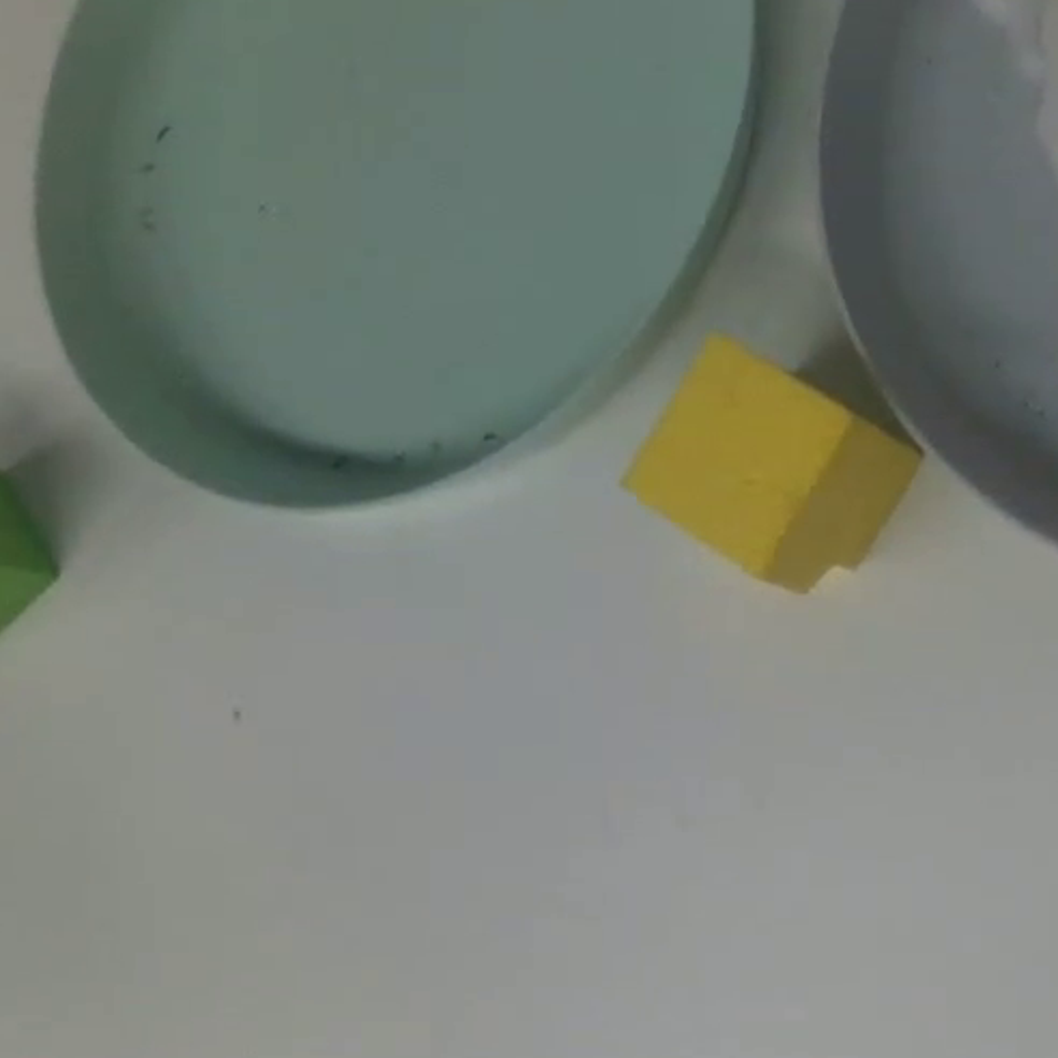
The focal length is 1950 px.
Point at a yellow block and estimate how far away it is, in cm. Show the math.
Position in the image: (764, 469)
Endpoints: (667, 410), (874, 536)
Apparent size = √((874 − 667)² + (536 − 410)²) = 242 px
Real size ≈ 4.6 cm
Depth = focal length × real size ÷ apparent size = 1950 × 4.6 ÷ 242 = 37.1 cm
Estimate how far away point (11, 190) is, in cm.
49.2
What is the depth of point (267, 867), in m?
0.416
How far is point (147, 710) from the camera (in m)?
0.439
